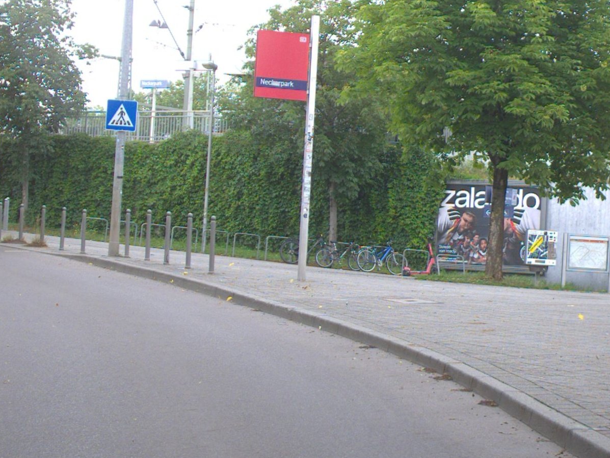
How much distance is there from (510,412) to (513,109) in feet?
83.9

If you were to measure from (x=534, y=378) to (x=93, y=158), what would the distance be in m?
50.7

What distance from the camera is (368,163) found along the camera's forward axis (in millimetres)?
55253

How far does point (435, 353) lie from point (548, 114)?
21.8 metres

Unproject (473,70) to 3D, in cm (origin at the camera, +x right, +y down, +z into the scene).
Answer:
(342, -319, 3537)

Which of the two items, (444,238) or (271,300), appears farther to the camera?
(444,238)

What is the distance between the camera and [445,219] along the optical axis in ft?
183

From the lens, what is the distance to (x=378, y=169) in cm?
5548

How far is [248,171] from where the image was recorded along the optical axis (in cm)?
5993

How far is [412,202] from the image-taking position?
56117 mm

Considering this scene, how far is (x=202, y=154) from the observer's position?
60.9 m

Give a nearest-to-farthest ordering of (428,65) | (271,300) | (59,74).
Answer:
1. (271,300)
2. (428,65)
3. (59,74)

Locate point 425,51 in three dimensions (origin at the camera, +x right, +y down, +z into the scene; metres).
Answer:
(2.48, -3.61, 35.81)

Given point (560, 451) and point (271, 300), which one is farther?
point (271, 300)

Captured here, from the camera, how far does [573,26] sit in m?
37.8

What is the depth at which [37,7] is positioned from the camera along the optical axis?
60960 mm

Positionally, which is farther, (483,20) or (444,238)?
(444,238)

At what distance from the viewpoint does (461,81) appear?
36318 mm

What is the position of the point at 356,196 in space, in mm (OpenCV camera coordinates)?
(1681, -1029, 56272)

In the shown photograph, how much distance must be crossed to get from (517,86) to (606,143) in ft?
8.79

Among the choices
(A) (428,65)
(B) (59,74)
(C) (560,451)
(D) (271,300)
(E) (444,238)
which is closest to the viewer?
(C) (560,451)

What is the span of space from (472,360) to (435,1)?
70.2ft

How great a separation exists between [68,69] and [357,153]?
40.5ft
